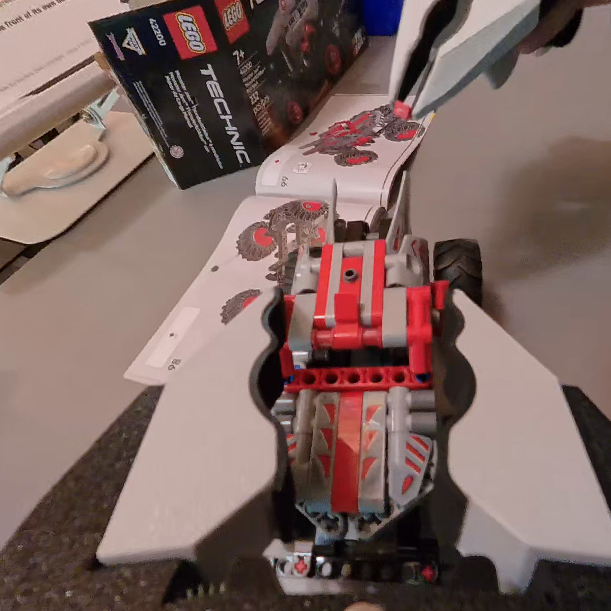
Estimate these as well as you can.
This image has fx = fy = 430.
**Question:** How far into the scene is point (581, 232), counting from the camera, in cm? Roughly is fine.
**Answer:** Approximately 28 cm

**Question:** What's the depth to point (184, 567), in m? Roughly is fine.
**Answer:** Approximately 0.06 m

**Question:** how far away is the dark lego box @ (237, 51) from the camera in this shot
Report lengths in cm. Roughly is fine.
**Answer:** Approximately 39 cm

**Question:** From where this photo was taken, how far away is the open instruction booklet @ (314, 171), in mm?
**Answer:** Approximately 389 mm

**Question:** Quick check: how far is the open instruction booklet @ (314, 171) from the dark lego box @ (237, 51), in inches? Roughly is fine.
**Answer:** Approximately 4 in

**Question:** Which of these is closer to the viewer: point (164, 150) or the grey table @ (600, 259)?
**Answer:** The grey table @ (600, 259)

